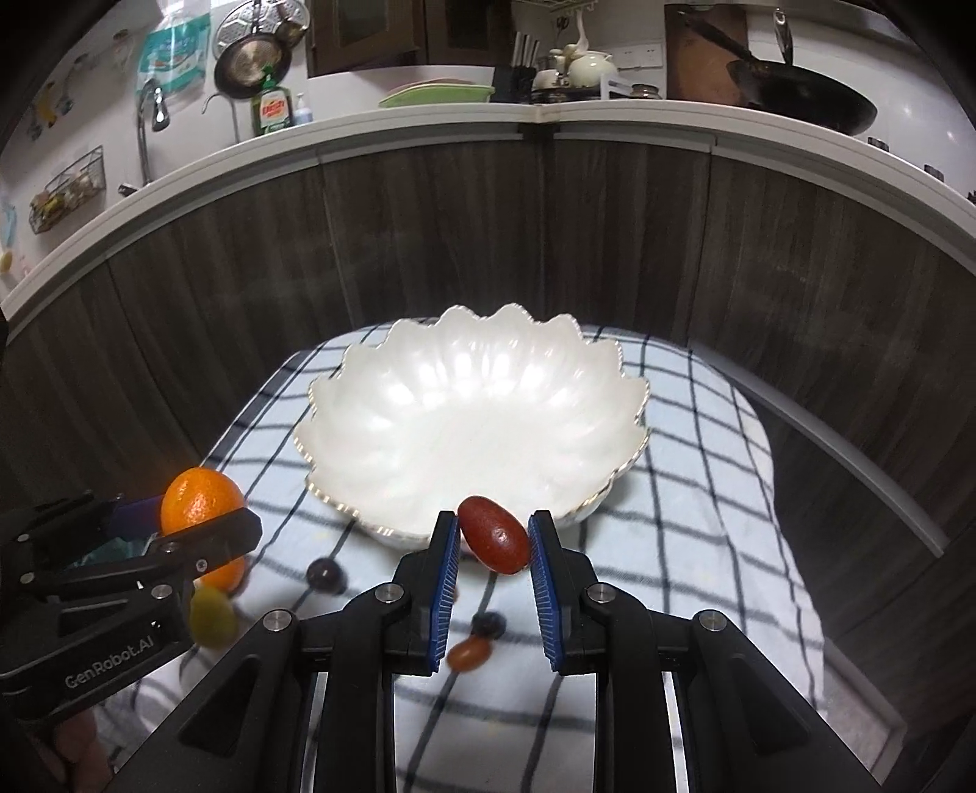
Input: If you ran a tape measure from the lens to each object, which of the dark red oval fruit seen at (496, 538) or the small red tomato seen at (469, 654) would give the smaller reading?
Output: The dark red oval fruit
Input: Adding atmospheric haze in post, where far objects fade toward gray, which of the yellow-green fruit seen at (211, 612) or the dark red oval fruit seen at (496, 538) would fade more toward gray?
Output: The yellow-green fruit
Input: From the camera's view, does putting your hand on the right side of the small red tomato seen at (469, 654) and pushing move the small red tomato seen at (469, 654) toward the yellow-green fruit seen at (211, 612)?
Output: Yes
Input: To narrow the gap between the yellow-green fruit seen at (211, 612) and the small red tomato seen at (469, 654) by nudging only the small red tomato seen at (469, 654), which side of the small red tomato seen at (469, 654) do you touch, right or left, in the camera's view?
Output: Right
